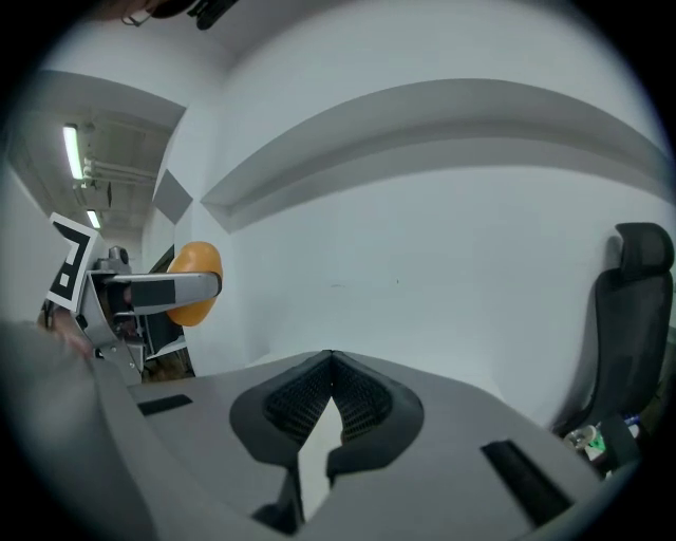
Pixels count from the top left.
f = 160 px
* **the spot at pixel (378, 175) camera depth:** 40.8 cm.
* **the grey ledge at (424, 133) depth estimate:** 34.3 cm.
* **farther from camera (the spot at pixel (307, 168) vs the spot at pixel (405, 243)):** The spot at pixel (307, 168).
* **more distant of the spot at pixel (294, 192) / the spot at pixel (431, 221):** The spot at pixel (294, 192).
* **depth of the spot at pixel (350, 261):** 45.6 cm.
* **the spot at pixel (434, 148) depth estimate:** 33.7 cm.
